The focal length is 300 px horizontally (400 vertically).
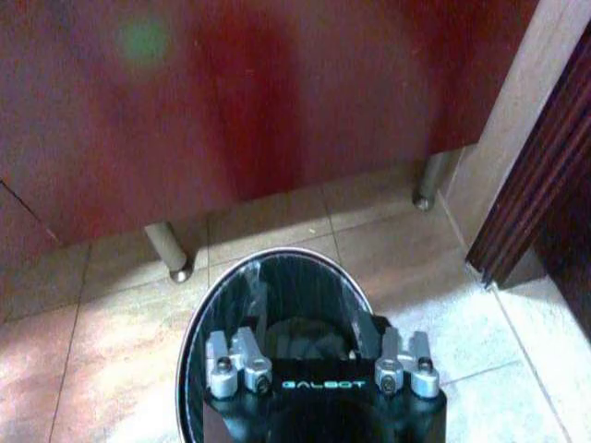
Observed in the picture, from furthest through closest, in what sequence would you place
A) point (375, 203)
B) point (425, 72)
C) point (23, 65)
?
1. point (375, 203)
2. point (425, 72)
3. point (23, 65)

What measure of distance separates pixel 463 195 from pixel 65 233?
77.9 centimetres

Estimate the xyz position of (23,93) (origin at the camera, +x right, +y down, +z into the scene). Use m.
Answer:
(-0.312, -0.116, 0.338)

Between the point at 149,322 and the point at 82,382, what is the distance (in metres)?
0.145

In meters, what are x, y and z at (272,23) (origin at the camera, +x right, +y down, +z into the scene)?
(-0.030, -0.184, 0.355)

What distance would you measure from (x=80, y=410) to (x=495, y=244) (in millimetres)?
847

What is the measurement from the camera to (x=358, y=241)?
0.717m

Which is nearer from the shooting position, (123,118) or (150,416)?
(123,118)

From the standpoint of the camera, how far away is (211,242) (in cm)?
73.7

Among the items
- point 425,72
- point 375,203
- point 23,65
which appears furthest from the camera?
point 375,203

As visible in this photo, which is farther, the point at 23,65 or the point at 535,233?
the point at 535,233

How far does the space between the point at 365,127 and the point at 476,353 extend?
15.68 inches

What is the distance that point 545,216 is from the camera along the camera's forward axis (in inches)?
19.61

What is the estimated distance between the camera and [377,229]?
72.8 cm

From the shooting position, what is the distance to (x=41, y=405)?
0.584 metres

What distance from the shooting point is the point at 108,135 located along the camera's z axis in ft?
1.292

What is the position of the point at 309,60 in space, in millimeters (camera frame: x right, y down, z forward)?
(16, -167, 394)

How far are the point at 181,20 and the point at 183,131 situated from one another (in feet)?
0.385

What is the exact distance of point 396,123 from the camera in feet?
1.644

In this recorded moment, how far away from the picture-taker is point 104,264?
0.723 m

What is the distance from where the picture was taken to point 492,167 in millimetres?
570

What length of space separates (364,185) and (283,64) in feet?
1.487

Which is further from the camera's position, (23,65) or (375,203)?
(375,203)
